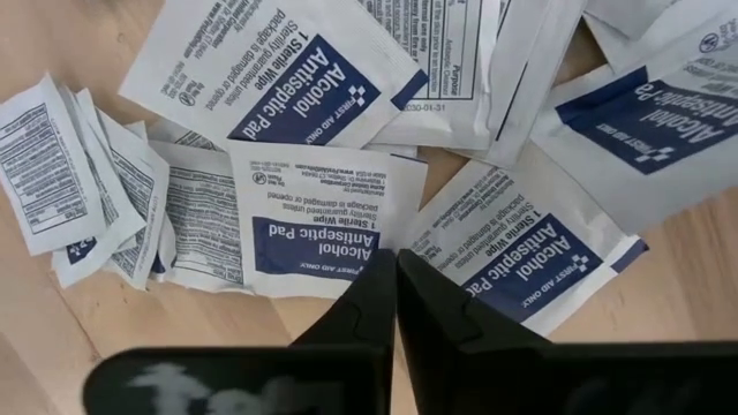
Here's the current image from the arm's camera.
How far from the camera would you say the spot at (506, 209) is?
(A) 10cm
(B) 6cm
=> A
For my depth test, please say which of the spot at (92, 197) and the spot at (652, 284) is the farther object.
(A) the spot at (652, 284)
(B) the spot at (92, 197)
=> B
Let me know the depth of the spot at (562, 66).
(A) 4cm
(B) 8cm
=> B
